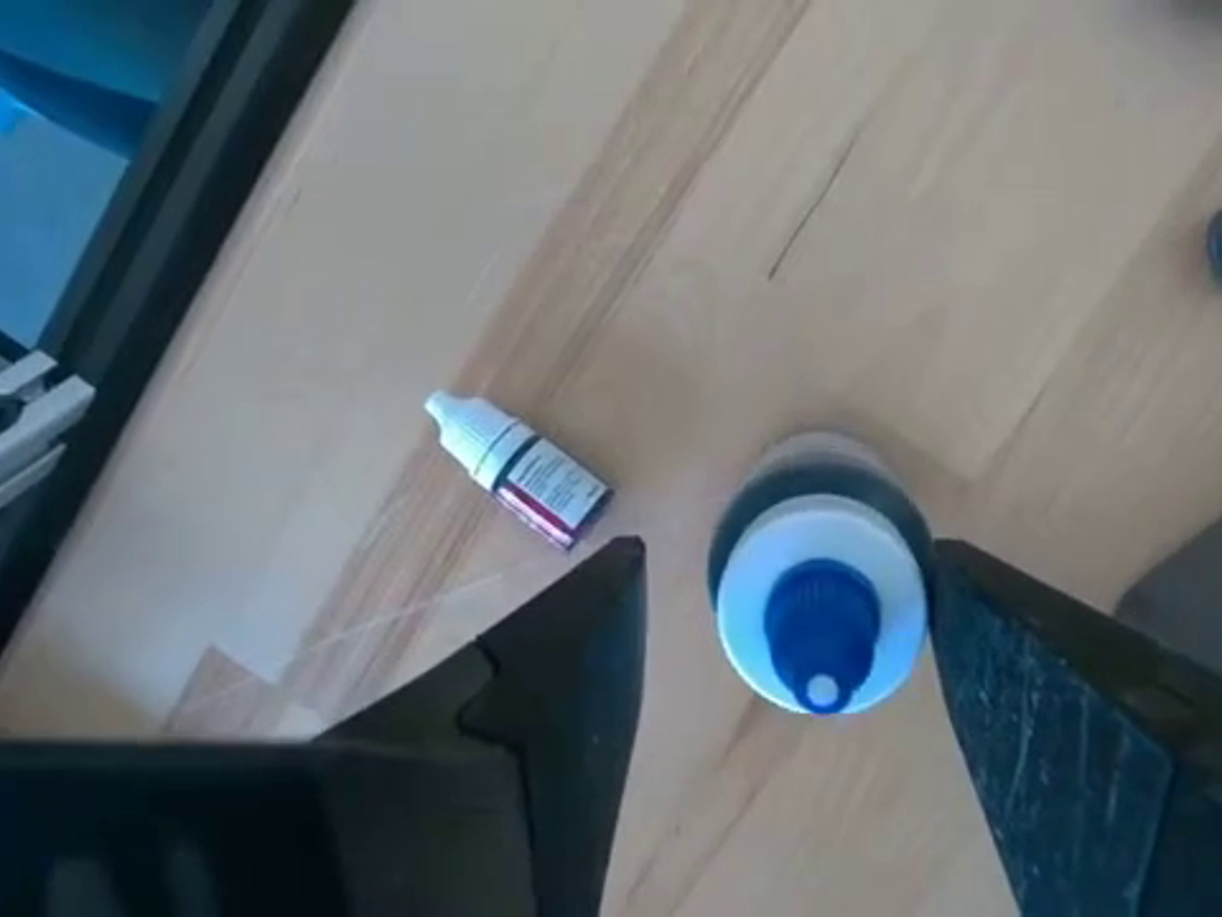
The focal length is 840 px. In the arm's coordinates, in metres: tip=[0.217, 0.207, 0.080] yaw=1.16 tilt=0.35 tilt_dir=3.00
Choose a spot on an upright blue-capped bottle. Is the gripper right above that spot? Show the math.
Upright blue-capped bottle: pixel (818, 604)
Going straight down, the gripper lands at: (786, 597)
Error right in the picture ~ 0.004 m
Error up in the picture ~ 0.003 m
Picture right, in the arm's axes = (cos(yaw), sin(yaw)) = (cos(1.16), sin(1.16)) = (0.399, 0.917)
Picture up, in the arm's axes = (-sin(yaw), cos(yaw)) = (-0.917, 0.399)
Move = error right * picture right + error up * picture up = 0.004 * (0.399, 0.917) + 0.003 * (-0.917, 0.399) = (-0.001, 0.005) m
Target = tip + move = (0.217, 0.207) + (-0.001, 0.005) = (0.216, 0.212) m
Distance to move = sqrt((-0.001)**2 + 0.005**2) = 0.005 m
Lined up (within 0.02 m)? 0.005 < 0.02, so yes
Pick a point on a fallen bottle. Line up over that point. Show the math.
Fallen bottle: pixel (515, 472)
Going straight down, the gripper lands at: (786, 597)
Error right in the picture ~ -0.060 m
Error up in the picture ~ 0.013 m
Picture right, in the arm's axes = (cos(yaw), sin(yaw)) = (cos(1.16), sin(1.16)) = (0.399, 0.917)
Picture up, in the arm's axes = (-sin(yaw), cos(yaw)) = (-0.917, 0.399)
Move = error right * picture right + error up * picture up = -0.060 * (0.399, 0.917) + 0.013 * (-0.917, 0.399) = (-0.036, -0.050) m
Target = tip + move = (0.217, 0.207) + (-0.036, -0.050) = (0.181, 0.157) m
Distance to move = sqrt((-0.036)**2 + (-0.050)**2) = 0.062 m
Lined up already (within 0.02 m)? 0.062 >= 0.02, so no
